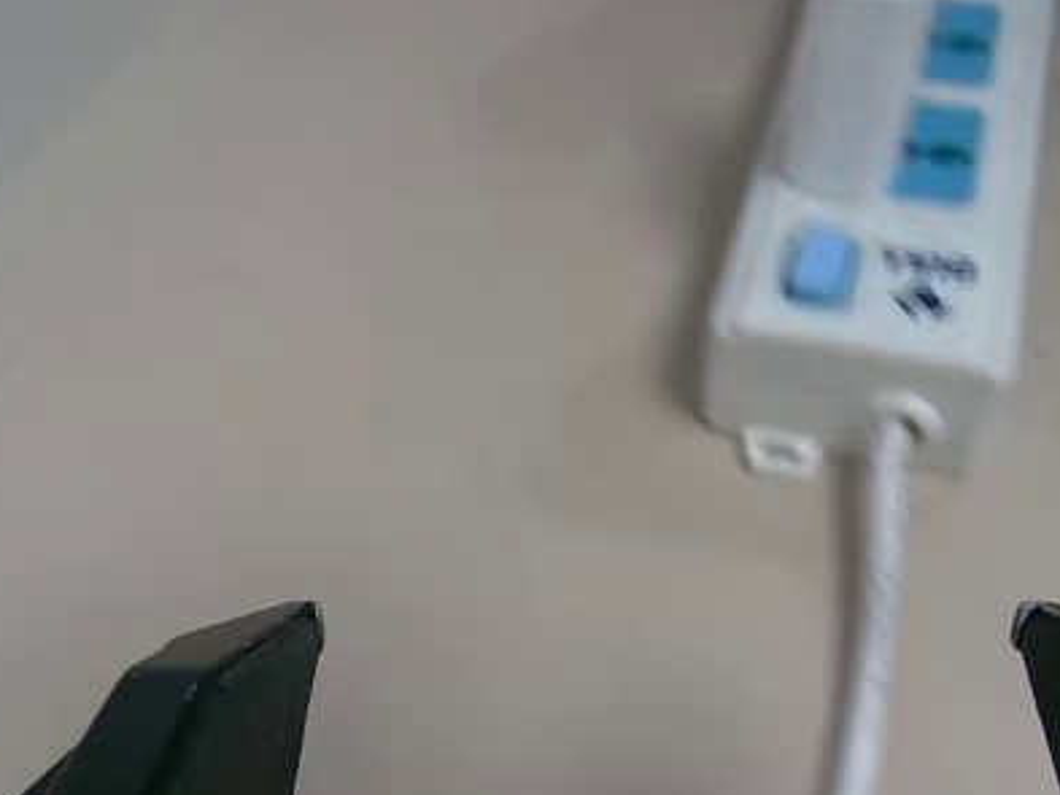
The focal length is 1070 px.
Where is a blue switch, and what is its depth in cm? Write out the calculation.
Position in the image: (823, 254)
Edges: (787, 260), (856, 273)
Size in the image = sqrt((856 - 787)**2 + (273 - 260)**2) = 70 px
Physical size ~ 1.3 cm
Distance = focal length * physical size / size in the image = 1070 * 1.3 / 70 = 19.9 cm
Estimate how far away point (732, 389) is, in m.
0.216
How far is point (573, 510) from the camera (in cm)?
22.5
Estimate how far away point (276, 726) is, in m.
0.090
